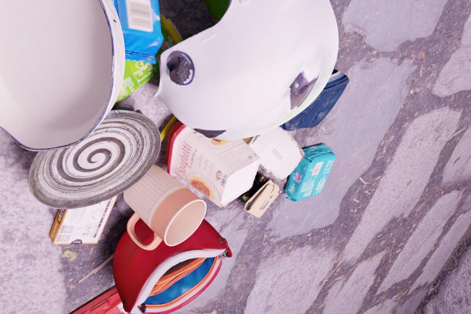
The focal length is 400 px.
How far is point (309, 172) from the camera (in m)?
0.897
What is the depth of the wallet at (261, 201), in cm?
87.2
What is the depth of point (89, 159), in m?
0.513
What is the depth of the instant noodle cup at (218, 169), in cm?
64.2
